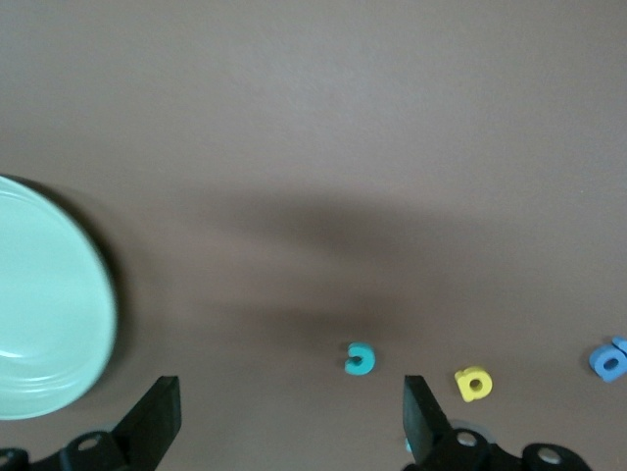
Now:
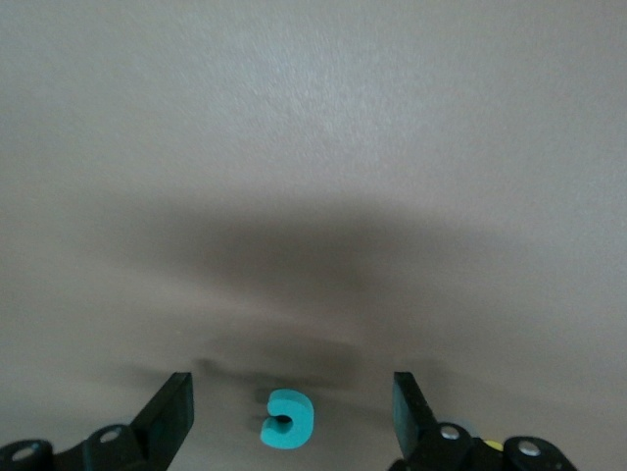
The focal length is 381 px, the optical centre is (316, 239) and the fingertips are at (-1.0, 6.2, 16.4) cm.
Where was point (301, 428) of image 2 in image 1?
[367, 361]
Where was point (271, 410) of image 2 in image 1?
[350, 354]
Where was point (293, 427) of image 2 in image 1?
[363, 362]
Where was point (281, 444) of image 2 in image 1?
[357, 372]
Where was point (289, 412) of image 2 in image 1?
[359, 354]
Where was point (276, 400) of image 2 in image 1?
[352, 348]
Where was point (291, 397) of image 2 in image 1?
[360, 346]
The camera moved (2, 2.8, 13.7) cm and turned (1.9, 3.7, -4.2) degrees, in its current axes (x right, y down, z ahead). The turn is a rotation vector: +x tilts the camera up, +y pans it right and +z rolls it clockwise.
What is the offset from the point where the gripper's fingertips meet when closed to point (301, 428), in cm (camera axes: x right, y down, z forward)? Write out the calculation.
In image 1: (367, 361)
Lens distortion: small
With the camera's turn undone = (367, 361) rotated by (-1.9, -3.7, 4.2) degrees = (333, 377)
Disparity in y = 377 - 428 = -51 px
Pixels from centre = 377 - 239 = 138 px
Depth = (focal length * move down - pixels from centre * move ahead) / disparity = (381 * 2.8 - 138 * 13.7) / (-51) = (1066.8 - 1890.6) / (-51) = -823.8 / (-51) = 16.2 cm
Right of the camera = (x - centre x) * depth / focal length = (301 - 316) * 16.2 / 381 = -0.6 cm
Down from the camera = (y - centre y) * depth / focal length = (428 - 239) * 16.2 / 381 = 8.0 cm
From the fingertips = (right, down, depth) - fingertips = (-0.6, 8.0, 16.2) - (-1.0, 6.2, 16.4) = (0.4, 1.8, -0.2) cm
If I closed now, would that point be between the fingertips? maybe
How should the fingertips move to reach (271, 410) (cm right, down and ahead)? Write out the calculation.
In image 1: (350, 354)
Lens distortion: small
With the camera's turn undone = (350, 354) rotated by (-1.9, -3.7, 4.2) degrees = (317, 369)
Disparity in x = 317 - 271 = 46 px
Pixels from centre = 317 - 316 = 1 px
Depth = (focal length * move right - pixels from centre * move ahead) / disparity = (381 * 2 - 1 * 13.7) / 46 = (762 - 13.7) / 46 = 748.3 / 46 = 16.3 cm
Right of the camera = (x - centre x) * depth / focal length = (271 - 316) * 16.3 / 381 = -1.9 cm
Down from the camera = (y - centre y) * depth / focal length = (410 - 239) * 16.3 / 381 = 7.3 cm
From the fingertips = (right, down, depth) - fingertips = (-1.9, 7.3, 16.3) - (-1.0, 6.2, 16.4) = (-0.9, 1.1, -0.1) cm
If I closed now, would that point be between the fingertips? maybe
